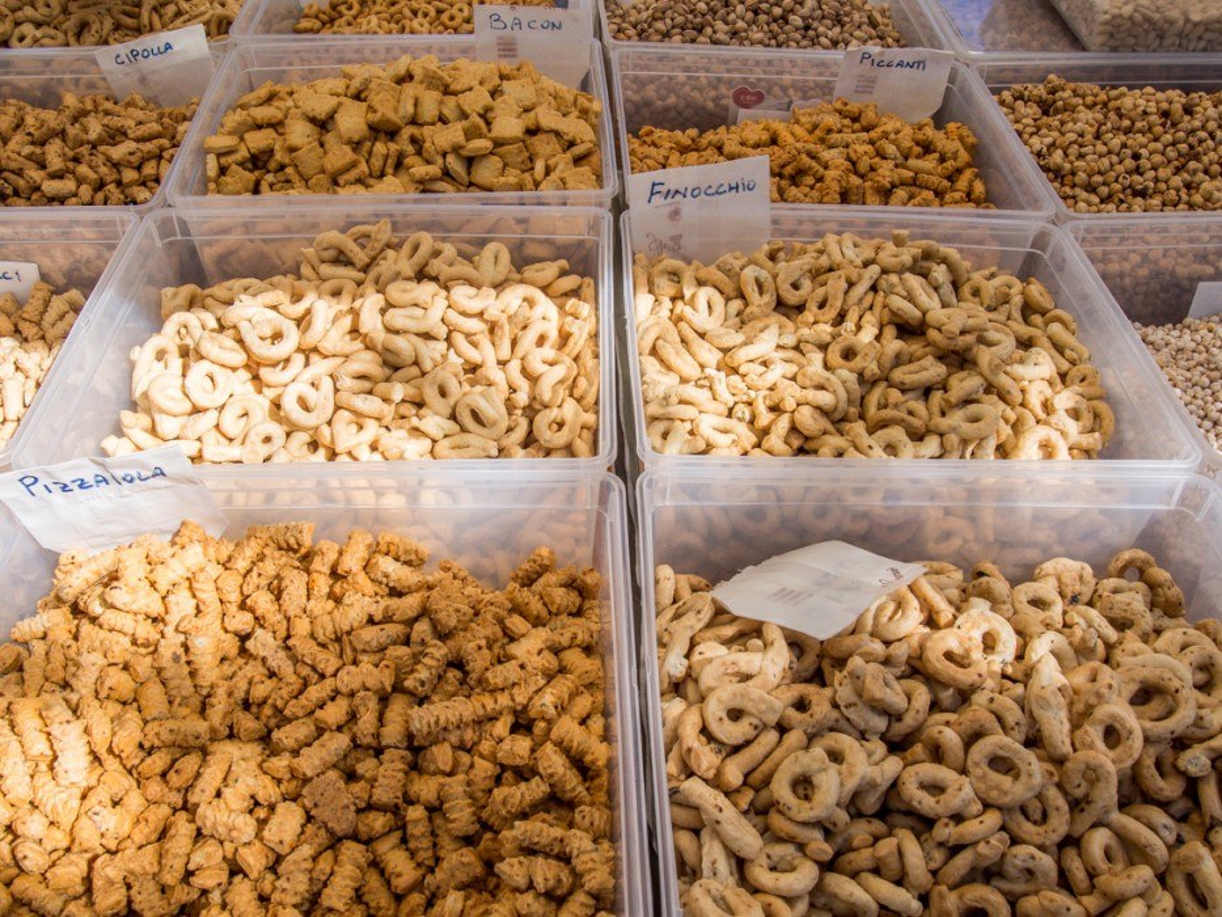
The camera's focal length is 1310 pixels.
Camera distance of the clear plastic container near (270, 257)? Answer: It's roughly 35.8 inches from the lens.
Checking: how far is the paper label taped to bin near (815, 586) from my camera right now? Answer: The paper label taped to bin near (815, 586) sits about 27.8 inches away.
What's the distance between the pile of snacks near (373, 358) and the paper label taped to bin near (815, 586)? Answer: About 11.9 inches.
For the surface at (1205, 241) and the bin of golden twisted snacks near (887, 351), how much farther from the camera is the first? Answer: 4.9 inches, approximately.
